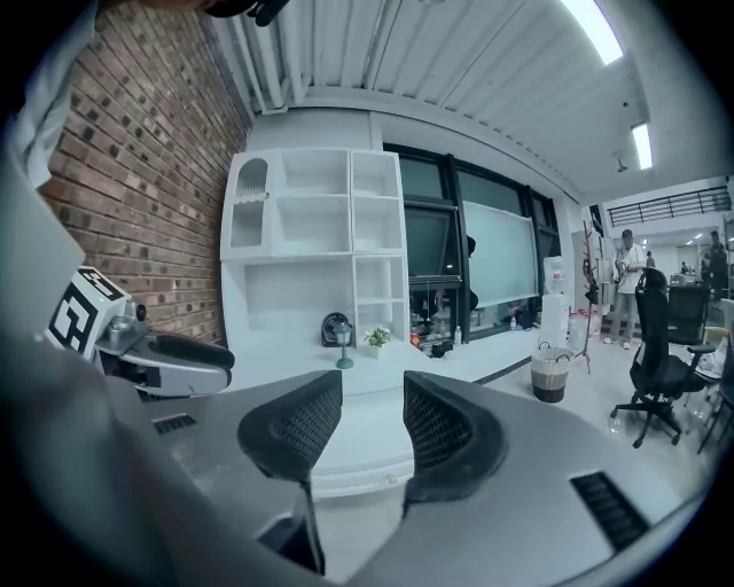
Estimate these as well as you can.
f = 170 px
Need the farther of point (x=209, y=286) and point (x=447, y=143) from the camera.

point (x=447, y=143)

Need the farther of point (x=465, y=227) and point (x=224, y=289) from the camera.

point (x=465, y=227)

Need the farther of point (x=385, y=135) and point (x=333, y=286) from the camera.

point (x=385, y=135)

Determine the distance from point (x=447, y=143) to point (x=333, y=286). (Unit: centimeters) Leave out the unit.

203.7

